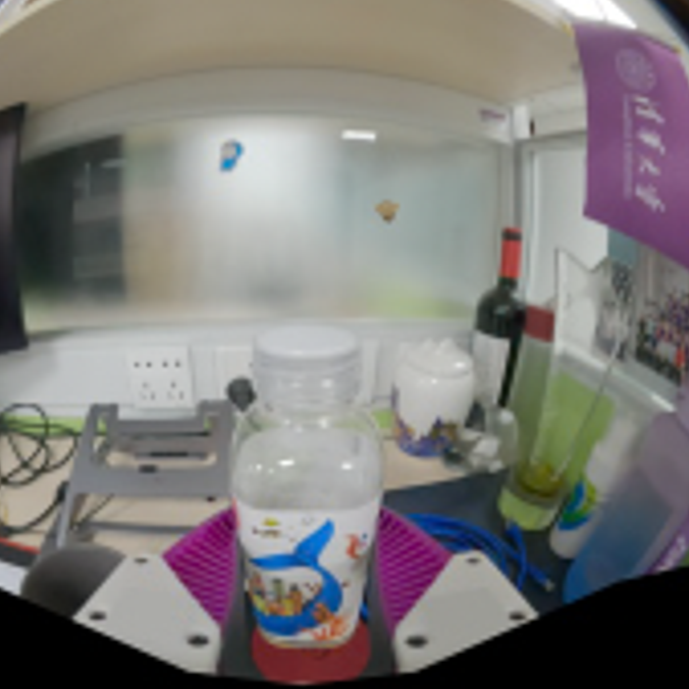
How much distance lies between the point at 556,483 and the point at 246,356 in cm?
36.6

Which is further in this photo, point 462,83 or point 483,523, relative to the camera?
point 462,83

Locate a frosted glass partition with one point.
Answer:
[254,214]

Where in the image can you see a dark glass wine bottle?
(503, 328)

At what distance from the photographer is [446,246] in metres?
0.460

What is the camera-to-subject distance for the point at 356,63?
1.025ft

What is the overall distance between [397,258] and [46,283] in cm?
47.5

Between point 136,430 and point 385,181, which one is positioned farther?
point 385,181

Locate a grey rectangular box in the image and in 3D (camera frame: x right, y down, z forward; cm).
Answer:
[140,454], at (-23.3, 12.7, 34.9)

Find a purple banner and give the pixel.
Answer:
(646, 132)

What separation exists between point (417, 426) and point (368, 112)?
375mm

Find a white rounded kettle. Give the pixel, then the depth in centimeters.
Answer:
[438,389], 36.2 centimeters

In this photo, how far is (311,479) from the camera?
93mm

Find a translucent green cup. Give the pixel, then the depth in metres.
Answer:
(548,442), 0.293 metres

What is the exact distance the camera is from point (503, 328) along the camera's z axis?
39.8 cm

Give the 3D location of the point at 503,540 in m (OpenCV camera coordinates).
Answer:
(0.163, 0.187, 0.285)

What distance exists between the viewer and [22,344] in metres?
0.294

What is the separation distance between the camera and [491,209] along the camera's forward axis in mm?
455

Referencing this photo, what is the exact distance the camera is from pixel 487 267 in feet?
1.589

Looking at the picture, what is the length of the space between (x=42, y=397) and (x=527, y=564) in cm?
61.8

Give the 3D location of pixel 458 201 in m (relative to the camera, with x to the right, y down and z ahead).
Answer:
(0.159, -0.194, 0.442)

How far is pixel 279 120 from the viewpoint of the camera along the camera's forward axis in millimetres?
359

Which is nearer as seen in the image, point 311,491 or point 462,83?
point 311,491
